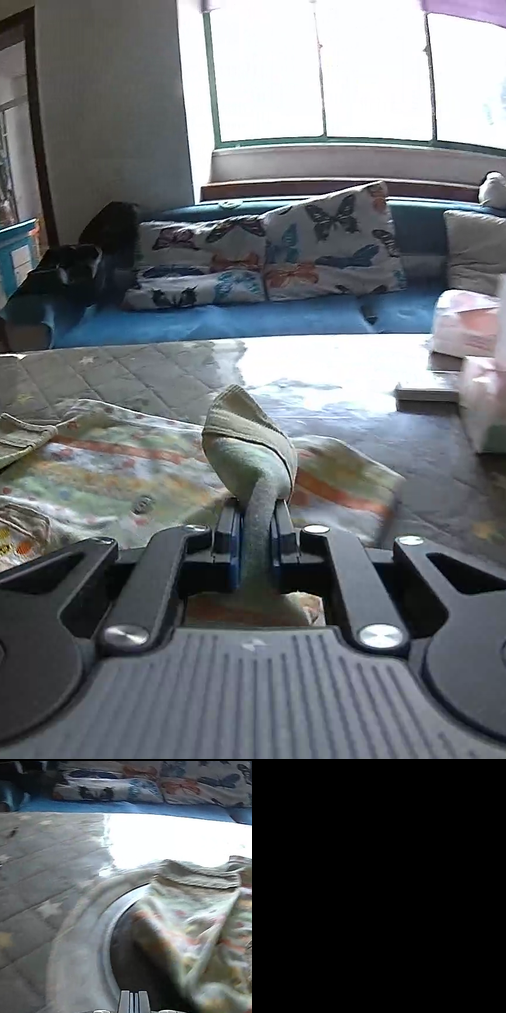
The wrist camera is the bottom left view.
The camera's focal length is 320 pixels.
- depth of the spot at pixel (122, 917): 30.6 cm
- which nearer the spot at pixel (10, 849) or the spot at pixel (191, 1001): The spot at pixel (191, 1001)
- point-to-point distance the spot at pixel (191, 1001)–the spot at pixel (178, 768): 178.8 cm
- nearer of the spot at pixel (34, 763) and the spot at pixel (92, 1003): The spot at pixel (92, 1003)
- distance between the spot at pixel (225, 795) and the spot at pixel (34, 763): 111.8 cm
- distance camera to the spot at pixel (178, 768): 178.3 cm
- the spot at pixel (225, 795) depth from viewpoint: 179.5 cm
